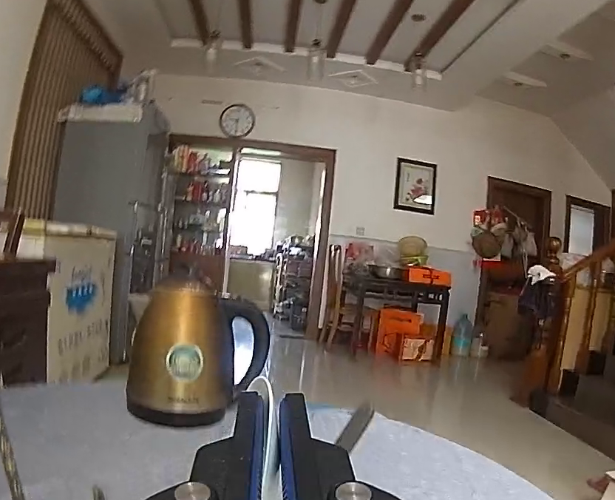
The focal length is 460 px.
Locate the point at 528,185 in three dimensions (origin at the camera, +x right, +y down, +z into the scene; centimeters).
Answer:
(271.6, -82.5, 509.1)

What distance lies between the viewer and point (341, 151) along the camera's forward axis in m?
4.875

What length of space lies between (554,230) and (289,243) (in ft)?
10.931

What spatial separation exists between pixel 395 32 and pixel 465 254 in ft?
8.444

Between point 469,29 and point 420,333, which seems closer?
point 469,29

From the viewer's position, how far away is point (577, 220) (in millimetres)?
5203

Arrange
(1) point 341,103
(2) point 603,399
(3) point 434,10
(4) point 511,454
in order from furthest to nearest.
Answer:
(1) point 341,103
(3) point 434,10
(2) point 603,399
(4) point 511,454

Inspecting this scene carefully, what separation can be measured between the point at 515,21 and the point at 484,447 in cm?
288.5

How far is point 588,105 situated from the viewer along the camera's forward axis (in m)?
4.385

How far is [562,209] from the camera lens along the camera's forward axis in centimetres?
514.7

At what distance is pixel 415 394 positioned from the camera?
3097mm

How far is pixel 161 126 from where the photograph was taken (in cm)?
325.5

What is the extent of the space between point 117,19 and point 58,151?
1387 mm

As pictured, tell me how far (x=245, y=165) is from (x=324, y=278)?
1.510m

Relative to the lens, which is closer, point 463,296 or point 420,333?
point 420,333

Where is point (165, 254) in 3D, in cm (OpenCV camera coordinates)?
(-133.0, 3.7, 414.6)

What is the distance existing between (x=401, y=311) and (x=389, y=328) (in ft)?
0.740

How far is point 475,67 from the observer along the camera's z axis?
381.4 centimetres

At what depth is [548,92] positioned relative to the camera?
4383mm

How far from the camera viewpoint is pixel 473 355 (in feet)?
15.284

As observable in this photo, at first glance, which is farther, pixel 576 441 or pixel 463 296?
pixel 463 296

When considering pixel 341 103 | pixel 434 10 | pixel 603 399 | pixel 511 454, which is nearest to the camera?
pixel 511 454

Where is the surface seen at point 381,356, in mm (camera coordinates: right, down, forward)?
(731, 1018, 4293)
